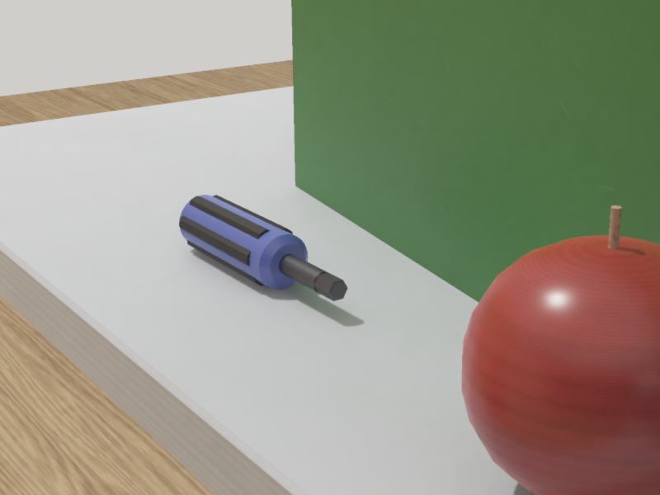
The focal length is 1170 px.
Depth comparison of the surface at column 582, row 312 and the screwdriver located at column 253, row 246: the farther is the screwdriver located at column 253, row 246.
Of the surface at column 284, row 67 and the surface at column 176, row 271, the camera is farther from the surface at column 284, row 67.
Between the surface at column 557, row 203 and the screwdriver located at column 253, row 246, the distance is 12 centimeters.
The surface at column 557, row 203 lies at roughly 38 centimeters from the camera.
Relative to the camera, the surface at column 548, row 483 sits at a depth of 27 centimeters.
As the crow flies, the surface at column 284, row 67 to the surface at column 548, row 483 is 511 centimeters.
